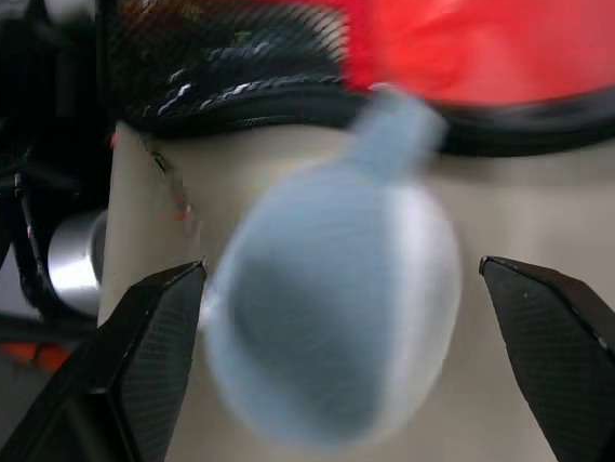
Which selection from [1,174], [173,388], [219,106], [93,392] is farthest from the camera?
[1,174]

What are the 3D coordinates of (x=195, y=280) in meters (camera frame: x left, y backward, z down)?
(0.025, -0.095, 0.011)

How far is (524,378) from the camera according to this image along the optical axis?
8.9 cm

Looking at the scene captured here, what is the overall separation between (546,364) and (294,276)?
0.055m

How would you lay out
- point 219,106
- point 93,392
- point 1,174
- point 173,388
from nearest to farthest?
point 93,392
point 173,388
point 219,106
point 1,174

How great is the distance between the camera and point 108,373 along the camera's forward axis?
0.197ft

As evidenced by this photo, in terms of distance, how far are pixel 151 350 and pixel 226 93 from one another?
4.92 inches

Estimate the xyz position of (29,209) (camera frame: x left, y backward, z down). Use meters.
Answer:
(0.192, -0.289, -0.015)

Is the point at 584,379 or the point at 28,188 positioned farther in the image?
the point at 28,188

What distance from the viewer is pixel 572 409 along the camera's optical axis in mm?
72

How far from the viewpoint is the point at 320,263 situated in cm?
10.3

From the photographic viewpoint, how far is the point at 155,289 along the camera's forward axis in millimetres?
79

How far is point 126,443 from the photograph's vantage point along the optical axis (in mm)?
63

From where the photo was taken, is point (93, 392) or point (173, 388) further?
point (173, 388)

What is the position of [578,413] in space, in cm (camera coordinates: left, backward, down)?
(-4.5, -7.1, 3.0)

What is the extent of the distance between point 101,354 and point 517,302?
8.1cm

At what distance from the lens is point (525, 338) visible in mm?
88

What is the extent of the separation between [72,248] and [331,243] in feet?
0.803

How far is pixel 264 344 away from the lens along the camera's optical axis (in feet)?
0.348

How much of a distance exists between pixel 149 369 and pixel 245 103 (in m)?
0.124

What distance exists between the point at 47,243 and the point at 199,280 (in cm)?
25.8

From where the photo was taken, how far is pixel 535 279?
8.4 cm

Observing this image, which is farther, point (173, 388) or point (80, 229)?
point (80, 229)
